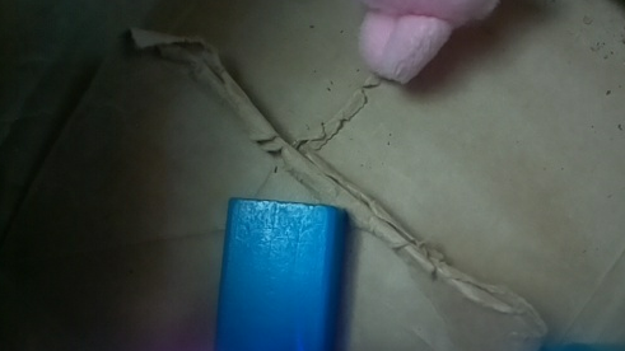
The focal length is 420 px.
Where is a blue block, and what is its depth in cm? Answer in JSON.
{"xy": [281, 275], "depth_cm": 11.8}
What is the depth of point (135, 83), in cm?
13.5
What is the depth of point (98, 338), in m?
0.134
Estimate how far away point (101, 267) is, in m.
0.135
